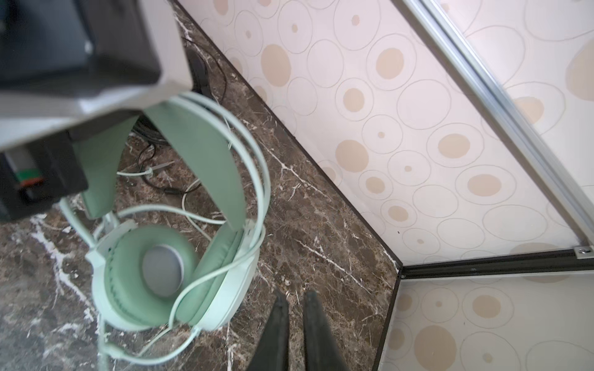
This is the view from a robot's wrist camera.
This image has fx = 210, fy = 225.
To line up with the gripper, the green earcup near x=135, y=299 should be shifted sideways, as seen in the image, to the right.
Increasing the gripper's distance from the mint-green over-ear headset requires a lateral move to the right.
